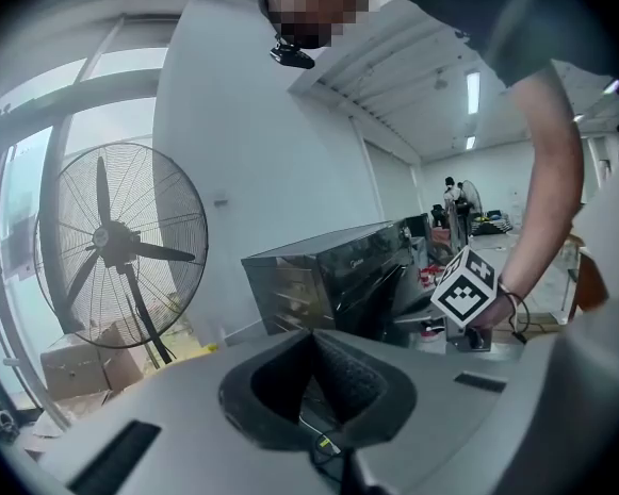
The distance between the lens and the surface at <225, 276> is 90.3 centimeters.
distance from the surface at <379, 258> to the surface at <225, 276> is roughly 86.0 centimeters
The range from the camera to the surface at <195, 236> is 51.7 centimeters.
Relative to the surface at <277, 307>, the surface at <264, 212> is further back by 65.3 centimeters.
